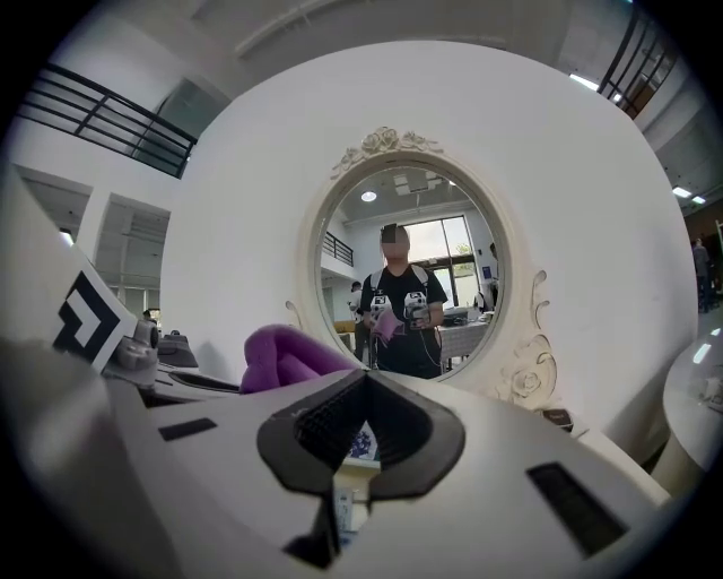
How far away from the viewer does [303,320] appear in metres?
0.41

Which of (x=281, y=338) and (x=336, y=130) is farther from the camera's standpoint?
(x=336, y=130)

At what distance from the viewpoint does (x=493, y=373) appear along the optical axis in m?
0.27

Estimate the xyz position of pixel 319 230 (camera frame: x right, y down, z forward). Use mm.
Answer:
(-122, -152, 431)

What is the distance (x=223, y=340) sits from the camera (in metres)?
0.54

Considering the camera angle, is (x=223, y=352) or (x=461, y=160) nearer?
(x=461, y=160)

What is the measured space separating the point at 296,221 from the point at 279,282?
6.94 inches

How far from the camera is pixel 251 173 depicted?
0.54 m

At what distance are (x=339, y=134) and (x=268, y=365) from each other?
2.028 feet

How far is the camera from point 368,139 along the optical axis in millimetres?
373

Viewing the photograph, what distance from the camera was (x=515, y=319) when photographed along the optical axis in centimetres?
26.5

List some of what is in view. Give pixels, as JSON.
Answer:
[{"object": "mirror", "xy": [414, 270]}, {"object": "cloth", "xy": [287, 357]}]

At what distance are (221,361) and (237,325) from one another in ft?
0.75

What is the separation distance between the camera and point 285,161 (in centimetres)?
48.1

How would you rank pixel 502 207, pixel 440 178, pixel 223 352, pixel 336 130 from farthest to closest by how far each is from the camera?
pixel 223 352
pixel 336 130
pixel 440 178
pixel 502 207

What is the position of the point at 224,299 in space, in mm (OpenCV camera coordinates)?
(-533, 43, 538)

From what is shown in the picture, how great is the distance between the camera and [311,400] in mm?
66

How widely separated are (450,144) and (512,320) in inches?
17.02
